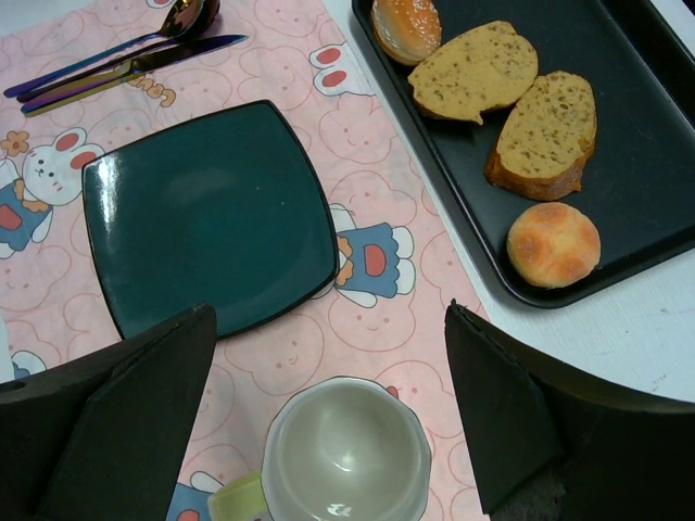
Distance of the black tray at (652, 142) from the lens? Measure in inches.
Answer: Roughly 14.2 inches
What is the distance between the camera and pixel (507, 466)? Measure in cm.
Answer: Roughly 9.5 centimeters
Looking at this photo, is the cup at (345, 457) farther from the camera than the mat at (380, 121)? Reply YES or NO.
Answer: NO
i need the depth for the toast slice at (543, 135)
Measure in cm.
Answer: Roughly 34.3 centimeters
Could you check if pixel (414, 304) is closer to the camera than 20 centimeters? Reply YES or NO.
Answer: NO
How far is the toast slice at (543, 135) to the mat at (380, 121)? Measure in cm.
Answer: Roughly 13.5 centimeters
